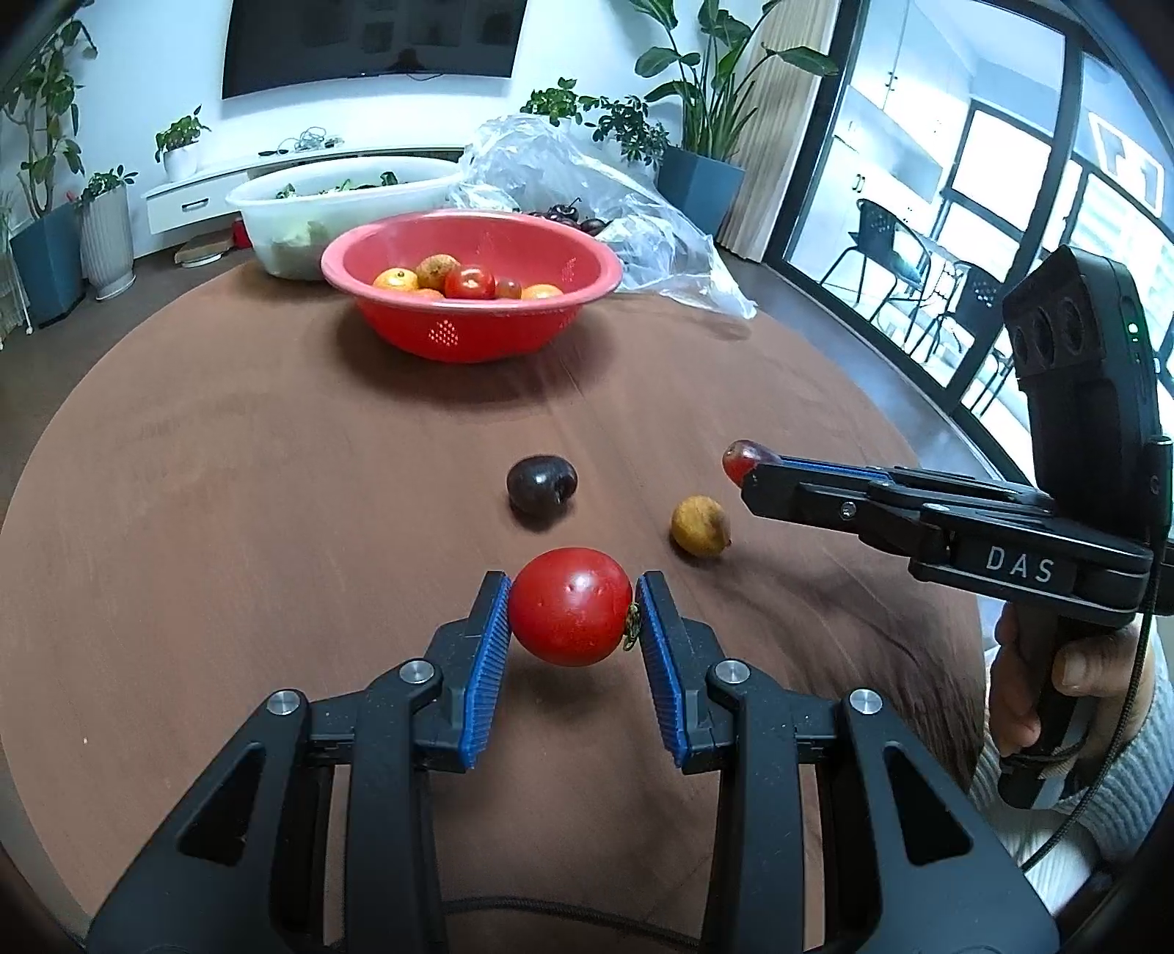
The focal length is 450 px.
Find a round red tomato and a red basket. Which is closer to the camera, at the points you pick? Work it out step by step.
Round red tomato: pixel (572, 594), depth ≈ 10.6 cm
Red basket: pixel (532, 249), depth ≈ 33.3 cm
Compare the depths: 10.6 < 33.3
Closer to the camera: round red tomato
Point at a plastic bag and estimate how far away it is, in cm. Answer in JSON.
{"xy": [523, 164], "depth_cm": 35.9}
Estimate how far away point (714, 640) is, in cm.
9.1
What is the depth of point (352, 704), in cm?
7.2
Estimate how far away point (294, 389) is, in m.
0.225
